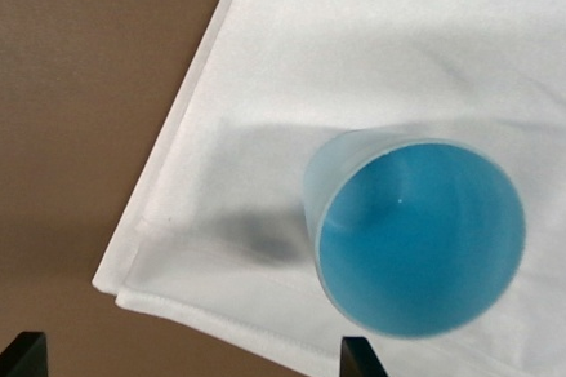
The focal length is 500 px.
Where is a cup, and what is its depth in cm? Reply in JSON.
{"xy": [415, 218], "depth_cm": 24.4}
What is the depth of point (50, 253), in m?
0.265
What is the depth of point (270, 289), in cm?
26.8
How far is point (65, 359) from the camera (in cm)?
27.8
